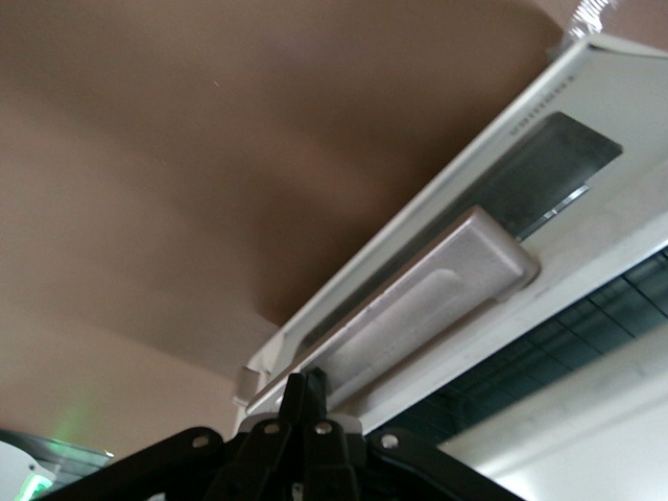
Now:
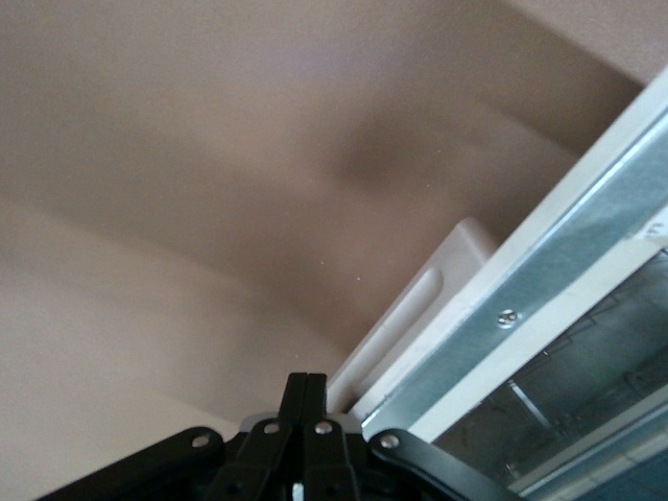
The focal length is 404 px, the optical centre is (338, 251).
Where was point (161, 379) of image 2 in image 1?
[30, 184]
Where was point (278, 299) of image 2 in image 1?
[143, 99]
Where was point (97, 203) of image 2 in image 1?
out of view
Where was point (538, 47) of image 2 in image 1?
out of view
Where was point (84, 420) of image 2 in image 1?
out of view
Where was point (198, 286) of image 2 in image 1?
[65, 79]
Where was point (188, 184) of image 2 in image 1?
out of view
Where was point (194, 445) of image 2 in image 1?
on the gripper
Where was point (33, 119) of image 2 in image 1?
out of view
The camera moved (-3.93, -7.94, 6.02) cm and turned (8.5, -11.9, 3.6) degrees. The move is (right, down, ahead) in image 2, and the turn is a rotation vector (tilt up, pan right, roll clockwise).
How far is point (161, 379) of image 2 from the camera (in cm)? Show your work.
Same point in image 1: (30, 184)
Lens distortion: small
Corrected for the turn = (30, 184) rotated by (-8.5, 11.9, -3.6) degrees = (147, 264)
Shift in y = 264 − 379 = -115 px
Pixels from centre = 264 − 251 = 13 px
Depth = (focal length × move down − pixels from centre × move ahead) / shift = (404 × (-7.94) − 13 × 6.02) / (-115) = (-3207.76 − 78.26) / (-115) = -3286.02 / (-115) = 28.6 cm
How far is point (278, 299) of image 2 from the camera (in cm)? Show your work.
Same point in image 1: (143, 99)
Lens distortion: small
Corrected for the turn = (143, 99) rotated by (-8.5, 11.9, -3.6) degrees = (238, 181)
Shift in y = 181 − 299 = -118 px
Pixels from centre = 181 − 251 = -70 px
Depth = (focal length × move down − pixels from centre × move ahead) / shift = (404 × (-7.94) − (-70) × 6.02) / (-118) = (-3207.76 − (-421.4)) / (-118) = -2786.36 / (-118) = 23.6 cm
